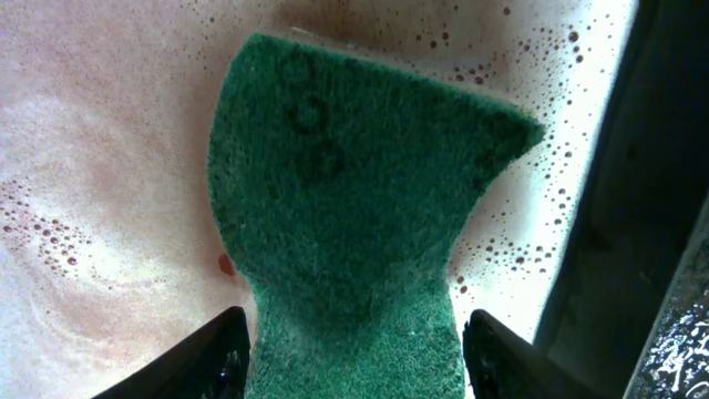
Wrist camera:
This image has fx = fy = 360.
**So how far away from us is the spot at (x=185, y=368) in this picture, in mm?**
63

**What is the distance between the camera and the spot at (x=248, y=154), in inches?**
3.1

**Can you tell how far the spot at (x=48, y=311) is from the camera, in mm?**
105

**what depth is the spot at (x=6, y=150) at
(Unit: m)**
0.091

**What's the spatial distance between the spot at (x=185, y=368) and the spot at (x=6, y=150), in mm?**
78

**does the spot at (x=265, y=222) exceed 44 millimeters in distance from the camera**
yes

